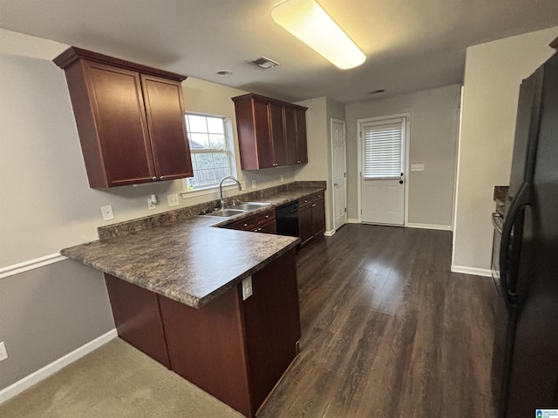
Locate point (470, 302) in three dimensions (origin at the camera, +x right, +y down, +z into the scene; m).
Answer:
(1.81, 0.88, 2.39)

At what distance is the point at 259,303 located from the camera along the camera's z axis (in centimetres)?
147

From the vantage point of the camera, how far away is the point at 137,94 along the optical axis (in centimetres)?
203

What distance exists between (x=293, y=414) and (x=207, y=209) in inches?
87.6

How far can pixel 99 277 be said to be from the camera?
213cm

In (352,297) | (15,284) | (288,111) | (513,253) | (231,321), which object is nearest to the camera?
(513,253)

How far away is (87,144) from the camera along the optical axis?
194 cm

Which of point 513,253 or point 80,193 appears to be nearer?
point 513,253

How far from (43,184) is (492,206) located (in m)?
4.07

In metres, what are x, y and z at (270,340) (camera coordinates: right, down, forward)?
(-0.05, 0.82, 1.57)

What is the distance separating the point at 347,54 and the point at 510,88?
1.71 m

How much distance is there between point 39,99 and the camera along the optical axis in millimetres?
1802

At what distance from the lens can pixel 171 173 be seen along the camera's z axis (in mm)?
2314

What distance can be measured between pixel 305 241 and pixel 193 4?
10.6 feet

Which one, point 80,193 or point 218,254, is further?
point 80,193

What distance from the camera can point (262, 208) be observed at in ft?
9.82

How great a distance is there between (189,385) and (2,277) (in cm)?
143

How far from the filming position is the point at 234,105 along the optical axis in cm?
348

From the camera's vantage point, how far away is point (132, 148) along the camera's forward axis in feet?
6.68

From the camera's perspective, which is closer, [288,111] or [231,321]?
[231,321]

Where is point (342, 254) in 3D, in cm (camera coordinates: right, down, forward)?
(93, 67, 373)

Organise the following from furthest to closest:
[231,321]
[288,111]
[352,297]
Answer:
[288,111]
[352,297]
[231,321]

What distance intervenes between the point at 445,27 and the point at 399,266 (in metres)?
2.51
